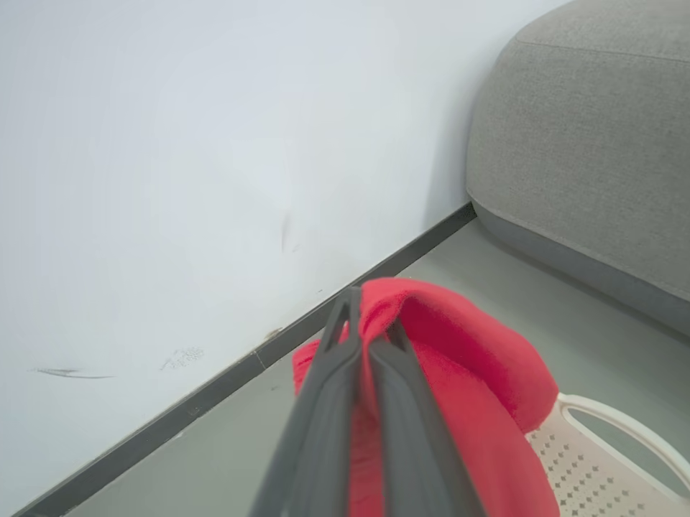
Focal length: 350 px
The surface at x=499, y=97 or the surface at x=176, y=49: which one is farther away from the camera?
surface at x=499, y=97
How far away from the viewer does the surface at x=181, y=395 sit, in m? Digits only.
0.455
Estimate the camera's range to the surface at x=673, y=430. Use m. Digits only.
0.353
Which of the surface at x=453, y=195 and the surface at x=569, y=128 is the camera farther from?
surface at x=453, y=195
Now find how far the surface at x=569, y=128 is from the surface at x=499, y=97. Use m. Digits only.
0.099
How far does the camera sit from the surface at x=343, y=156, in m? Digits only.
0.414
